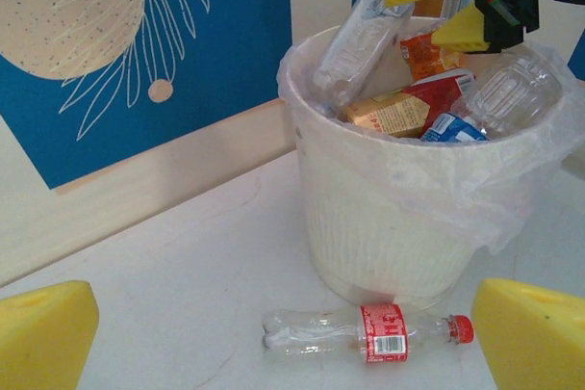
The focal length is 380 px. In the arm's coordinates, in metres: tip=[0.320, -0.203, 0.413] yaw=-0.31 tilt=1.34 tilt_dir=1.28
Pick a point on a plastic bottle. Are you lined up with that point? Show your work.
Plastic bottle: pixel (383, 332)
Where the gripper would land if lowered straight down: below the image
Error right in the image ≈ 0.092 m
Error up in the image ≈ 0.156 m
Image right, in the arm's axes = (cos(yaw), sin(yaw)) = (cos(-0.31), sin(-0.31)) = (0.952, -0.305)
Image up, in the arm's axes = (-sin(yaw), cos(yaw)) = (0.305, 0.952)
Move = error right × image right + error up × image up = 0.092 × (0.952, -0.305) + 0.156 × (0.305, 0.952) = (0.135, 0.120) m
Target = tip + move = (0.320, -0.203) + (0.135, 0.120) = (0.455, -0.083) m
Length of the move = √(0.135² + 0.120²) = 0.181 m
Lined up (within 0.02 m)? 0.181 ≥ 0.02, so no
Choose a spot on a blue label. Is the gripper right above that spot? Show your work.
Blue label: pixel (448, 129)
Where the gripper would land if lowered straight down: below the image
Error right in the image ≈ 0.138 m
Error up in the image ≈ 0.221 m
Image right, in the arm's axes = (cos(yaw), sin(yaw)) = (cos(-0.31), sin(-0.31)) = (0.952, -0.305)
Image up, in the arm's axes = (-sin(yaw), cos(yaw)) = (0.305, 0.952)
Move = error right × image right + error up × image up = 0.138 × (0.952, -0.305) + 0.221 × (0.305, 0.952) = (0.199, 0.168) m
Target = tip + move = (0.320, -0.203) + (0.199, 0.168) = (0.519, -0.035) m
Length of the move = √(0.199² + 0.168²) = 0.260 m
Lined up (within 0.02 m)? 0.260 ≥ 0.02, so no
